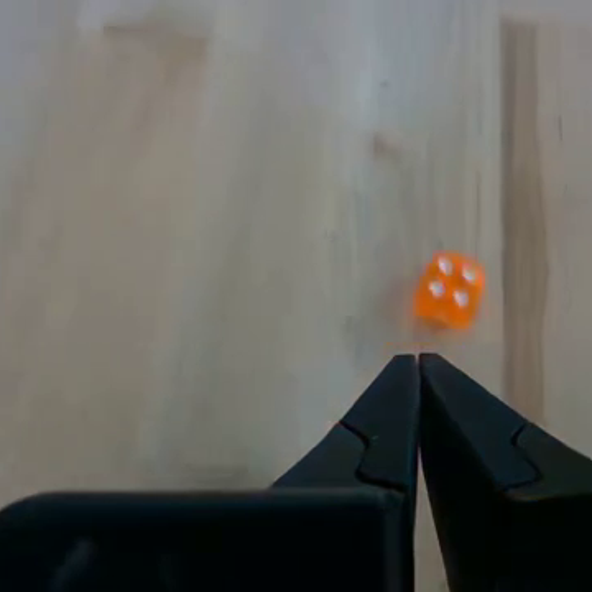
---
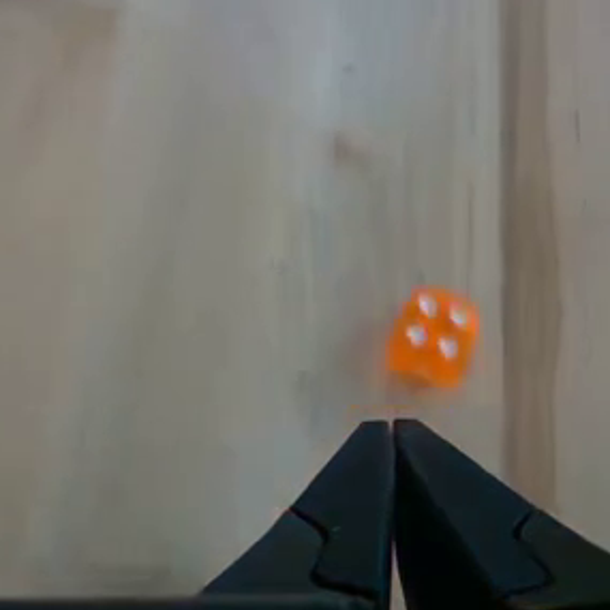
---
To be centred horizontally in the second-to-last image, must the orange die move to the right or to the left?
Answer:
left
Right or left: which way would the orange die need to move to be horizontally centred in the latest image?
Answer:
left
